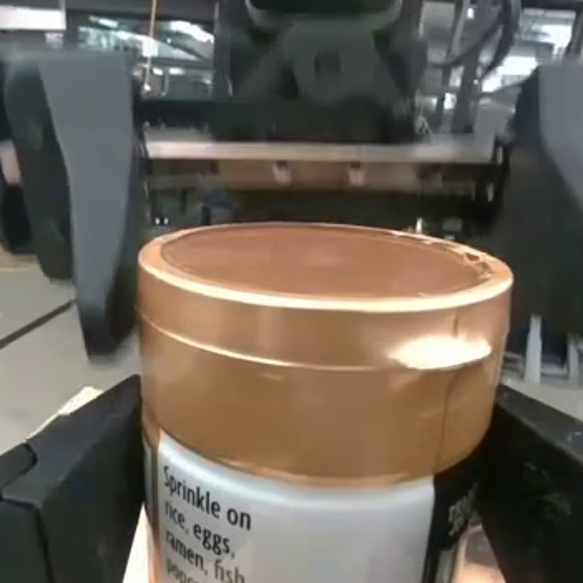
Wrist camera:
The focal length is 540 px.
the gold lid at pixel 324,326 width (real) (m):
0.052
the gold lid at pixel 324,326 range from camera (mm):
65
